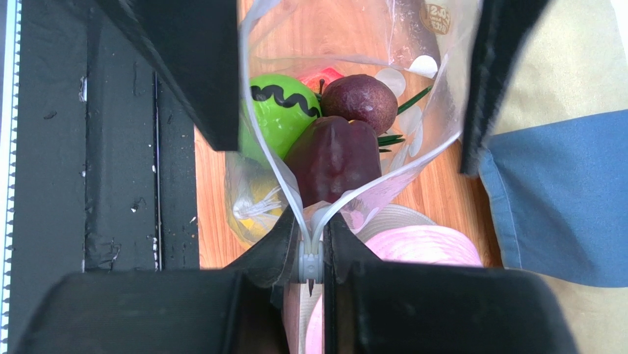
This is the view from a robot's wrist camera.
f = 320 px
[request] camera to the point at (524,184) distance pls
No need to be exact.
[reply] The depth of the point at (524,184) is 336 mm.
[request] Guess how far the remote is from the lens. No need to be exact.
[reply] No remote in view, so I can't say.
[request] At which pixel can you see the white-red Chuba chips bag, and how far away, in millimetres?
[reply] No white-red Chuba chips bag in view, so I can't say.
